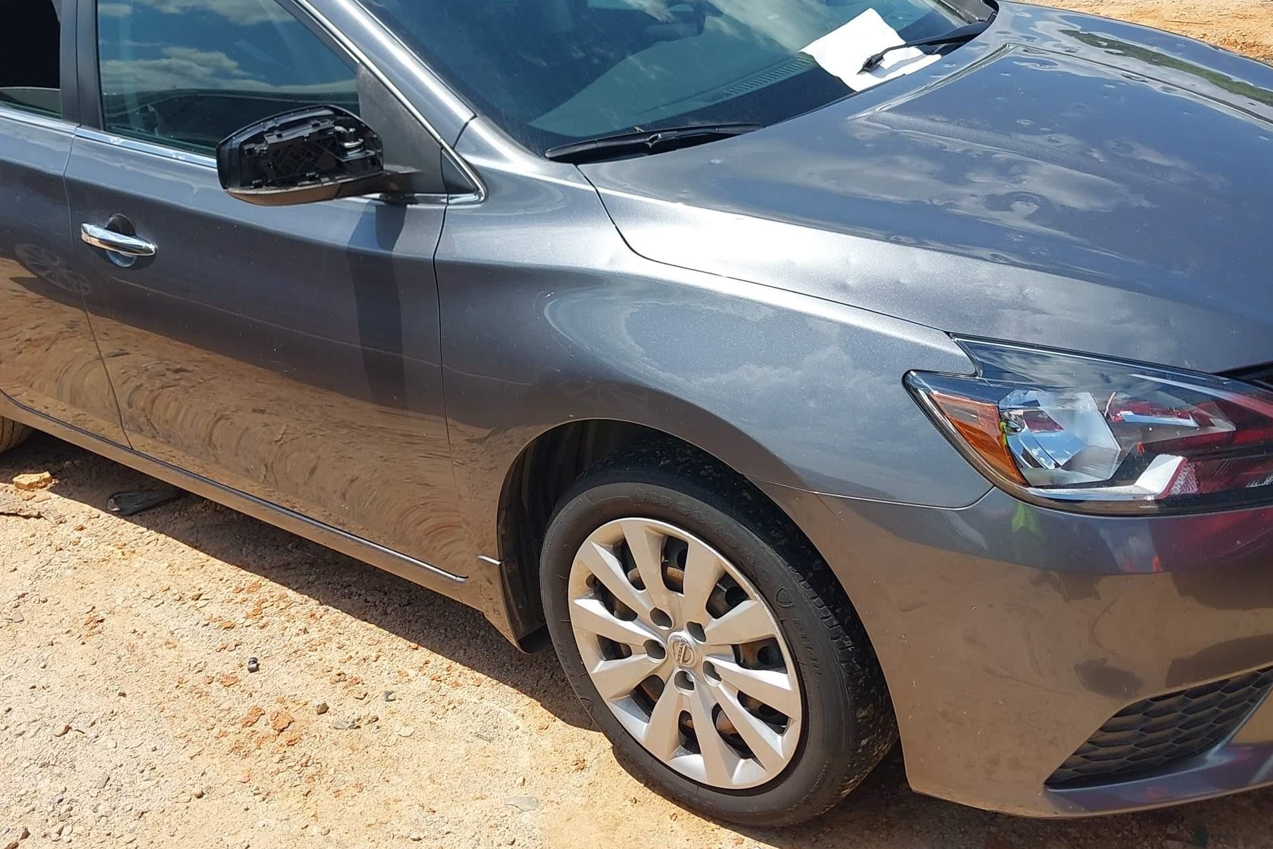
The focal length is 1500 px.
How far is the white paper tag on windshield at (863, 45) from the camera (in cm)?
337.3
